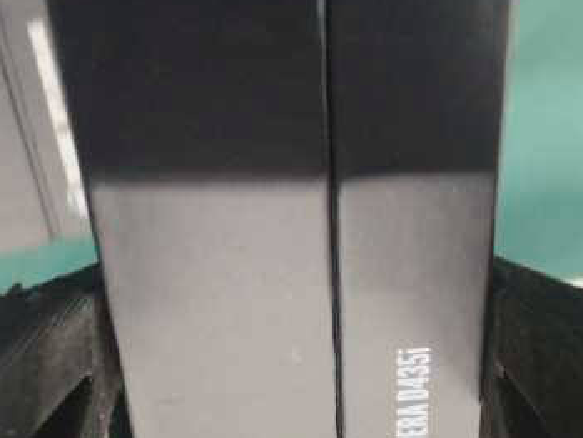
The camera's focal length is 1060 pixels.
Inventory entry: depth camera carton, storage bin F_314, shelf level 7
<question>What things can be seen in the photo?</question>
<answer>Dark box, gripper fingers, teal and grey background</answer>
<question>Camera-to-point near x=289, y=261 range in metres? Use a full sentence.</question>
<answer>The point near x=289, y=261 appears at a camera distance of 0.143 meters.</answer>
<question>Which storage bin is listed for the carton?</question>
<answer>Bin F_314</answer>
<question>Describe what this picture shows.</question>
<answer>A close, slightly blurry view of a dark box with a seam down its front and white sideways lettering, held between dark gripper fingers over a teal and grey background.</answer>
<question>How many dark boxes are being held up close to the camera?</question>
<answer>There is one dark box.</answer>
